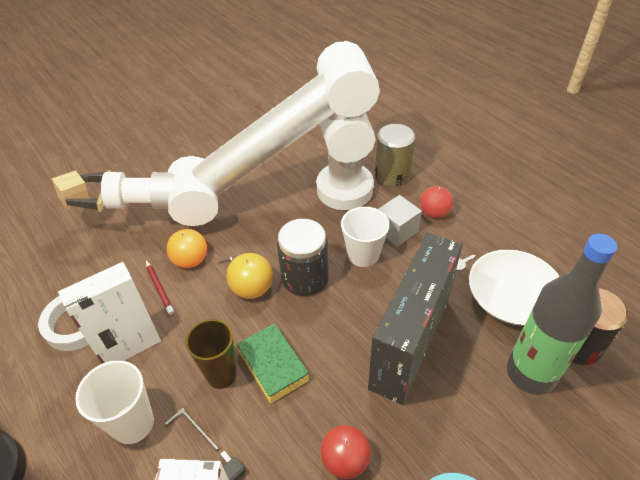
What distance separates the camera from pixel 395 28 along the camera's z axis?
5.142 feet

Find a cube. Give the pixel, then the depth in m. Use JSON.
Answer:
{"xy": [70, 187], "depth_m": 0.949}

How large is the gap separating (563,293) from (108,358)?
0.665 meters

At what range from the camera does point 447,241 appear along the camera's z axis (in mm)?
817

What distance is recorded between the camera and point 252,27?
62.78 inches

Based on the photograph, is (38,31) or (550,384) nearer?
(550,384)

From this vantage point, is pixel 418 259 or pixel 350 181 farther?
pixel 350 181

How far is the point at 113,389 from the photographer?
2.545 feet

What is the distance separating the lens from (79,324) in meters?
0.762

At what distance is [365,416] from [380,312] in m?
0.186

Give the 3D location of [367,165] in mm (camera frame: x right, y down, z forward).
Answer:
(103, -161, 1169)

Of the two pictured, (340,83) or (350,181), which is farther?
(350,181)

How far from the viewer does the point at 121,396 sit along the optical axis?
792 mm

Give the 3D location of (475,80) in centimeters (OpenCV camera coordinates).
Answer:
(39.6, -40.7, 137.7)

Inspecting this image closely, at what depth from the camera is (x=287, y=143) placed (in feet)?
3.099

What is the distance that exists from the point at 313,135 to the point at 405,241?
37.4 cm

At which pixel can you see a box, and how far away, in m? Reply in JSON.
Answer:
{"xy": [412, 318], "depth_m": 0.728}

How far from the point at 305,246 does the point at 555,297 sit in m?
0.375

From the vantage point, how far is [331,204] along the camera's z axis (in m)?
1.074
